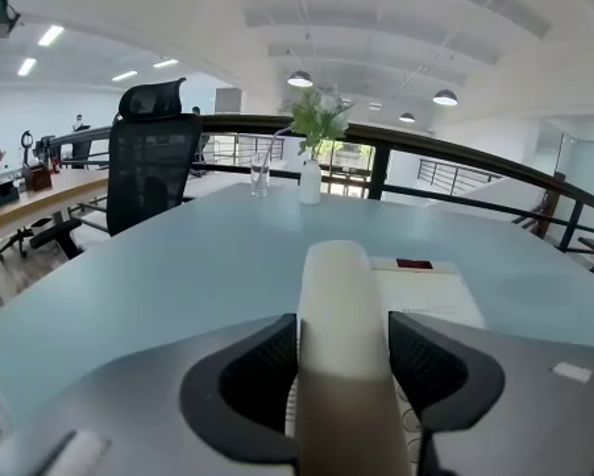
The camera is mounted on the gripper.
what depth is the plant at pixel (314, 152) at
Depth: 1.7 feet.
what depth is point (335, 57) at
Depth: 11.9 feet.
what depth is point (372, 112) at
Depth: 16.2 feet.
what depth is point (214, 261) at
Depth: 1.0 feet.
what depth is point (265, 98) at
Depth: 16.4 feet.
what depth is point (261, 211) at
Depth: 1.6 feet.
